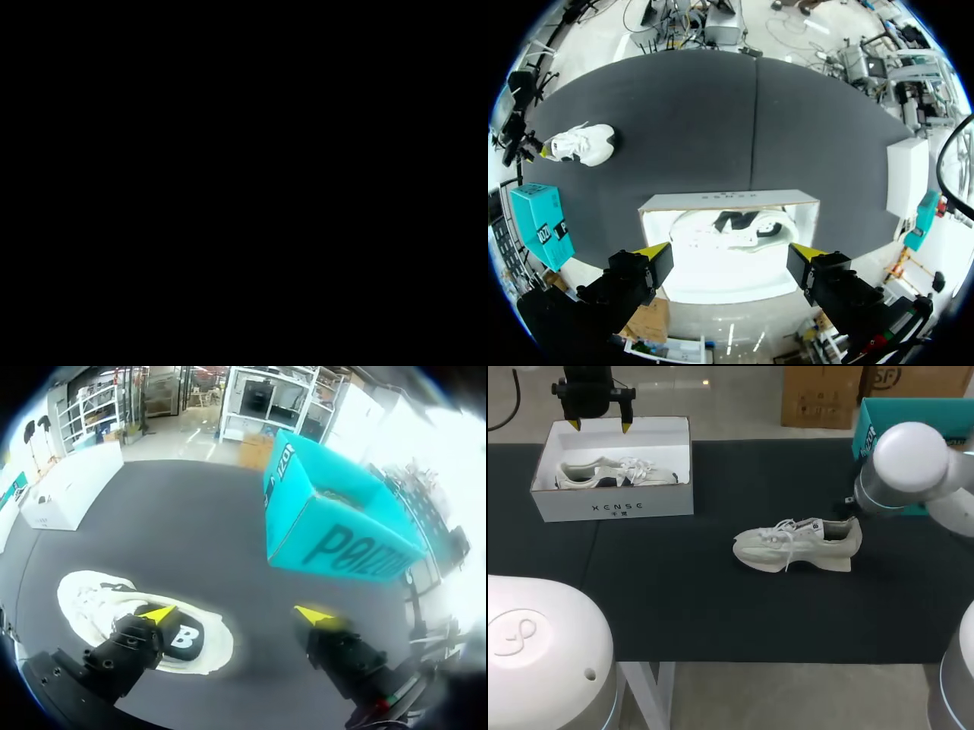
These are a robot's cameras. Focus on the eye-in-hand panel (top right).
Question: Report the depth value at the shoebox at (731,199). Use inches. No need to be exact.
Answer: It's about 13 inches away.

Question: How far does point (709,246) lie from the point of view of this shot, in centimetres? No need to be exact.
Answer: Depth: 31 centimetres.

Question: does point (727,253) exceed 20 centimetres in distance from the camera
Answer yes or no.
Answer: Yes.

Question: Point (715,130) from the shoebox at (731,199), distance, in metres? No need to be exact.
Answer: The distance is about 0.16 metres.

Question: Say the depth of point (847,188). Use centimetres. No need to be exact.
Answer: The depth is 43 centimetres.

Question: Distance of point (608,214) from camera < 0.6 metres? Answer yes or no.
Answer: Yes.

